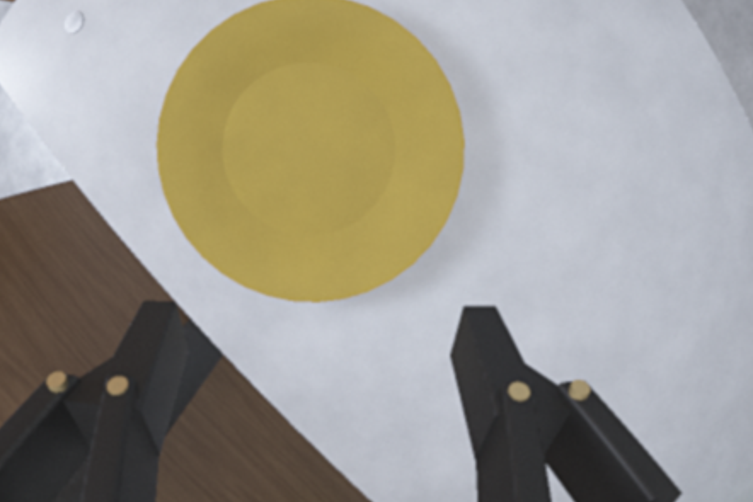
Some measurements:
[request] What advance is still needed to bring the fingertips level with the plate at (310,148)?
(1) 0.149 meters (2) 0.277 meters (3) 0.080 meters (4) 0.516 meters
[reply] 2
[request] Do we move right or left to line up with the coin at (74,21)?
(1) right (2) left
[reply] 2
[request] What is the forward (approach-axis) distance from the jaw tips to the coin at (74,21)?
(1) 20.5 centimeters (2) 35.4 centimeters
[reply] 2
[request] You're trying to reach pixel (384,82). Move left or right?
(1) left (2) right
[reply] 2
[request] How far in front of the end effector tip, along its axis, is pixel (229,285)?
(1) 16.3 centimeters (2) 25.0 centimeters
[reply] 2
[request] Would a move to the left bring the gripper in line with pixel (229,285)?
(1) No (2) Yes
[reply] 2
